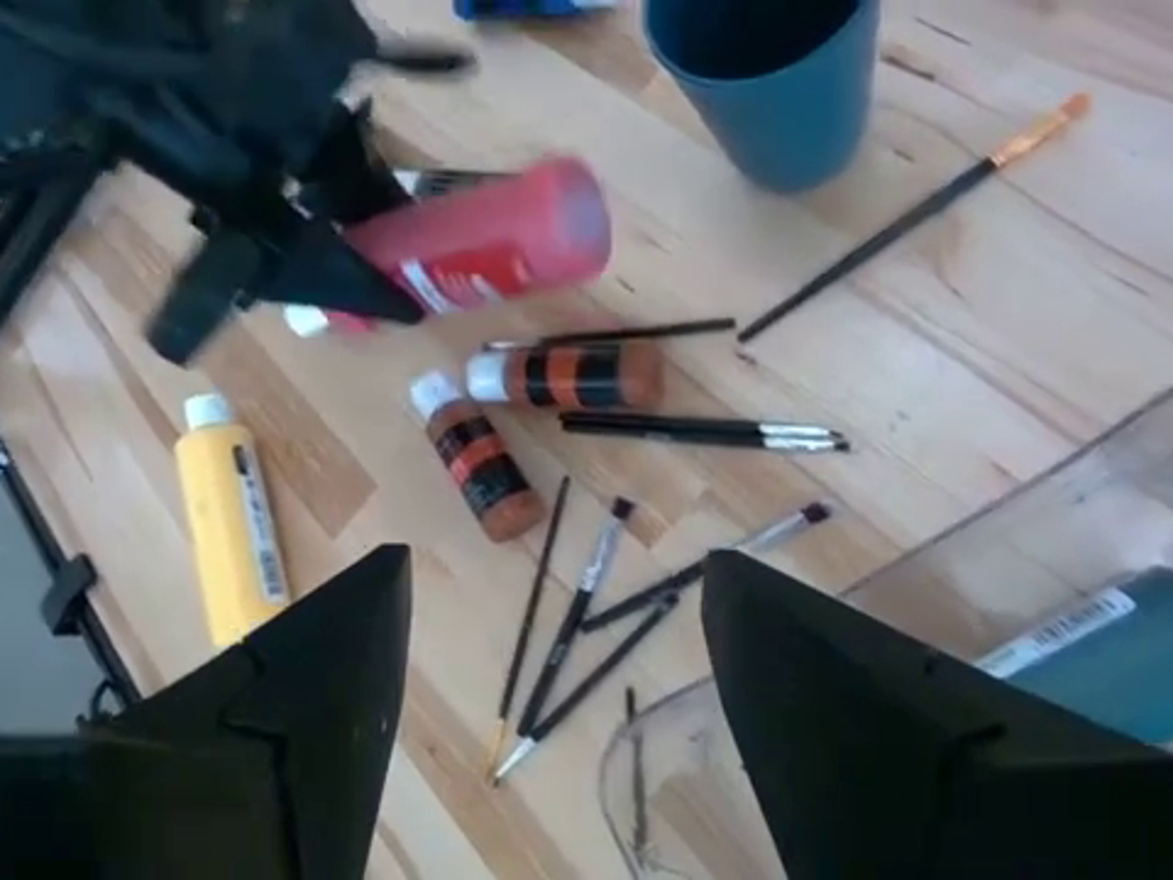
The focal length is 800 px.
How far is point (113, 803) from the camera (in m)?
0.04
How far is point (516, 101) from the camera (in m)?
0.48
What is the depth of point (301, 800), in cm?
6.4
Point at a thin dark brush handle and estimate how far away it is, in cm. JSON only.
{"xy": [976, 174], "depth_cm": 35.5}
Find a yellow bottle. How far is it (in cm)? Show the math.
Position in the image: (243, 583)
Edges: (189, 526), (268, 509)
Span in the image = √((268 − 189)² + (526 − 509)²) = 81 px
Real span ≈ 4.7 cm
Depth = focal length × real span ÷ span in the image = 800 × 4.7 ÷ 81 = 46.4 cm
